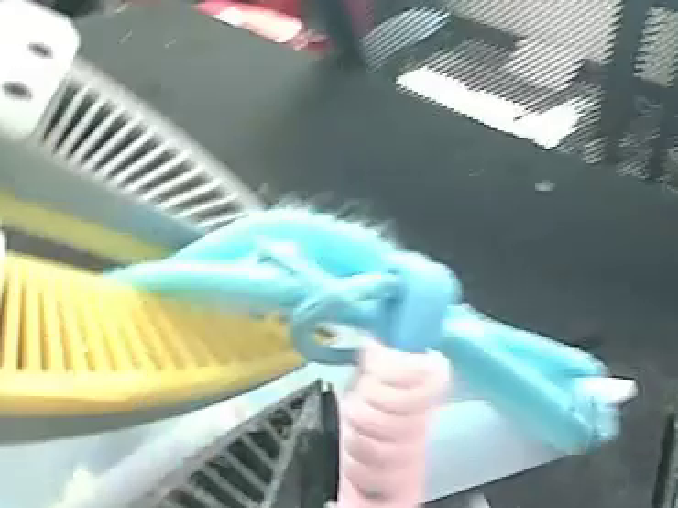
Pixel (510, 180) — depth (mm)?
504
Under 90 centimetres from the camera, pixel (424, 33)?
yes
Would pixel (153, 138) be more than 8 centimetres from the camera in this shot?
yes
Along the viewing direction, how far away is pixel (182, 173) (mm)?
162
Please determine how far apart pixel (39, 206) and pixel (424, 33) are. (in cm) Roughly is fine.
50
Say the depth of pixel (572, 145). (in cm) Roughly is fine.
54
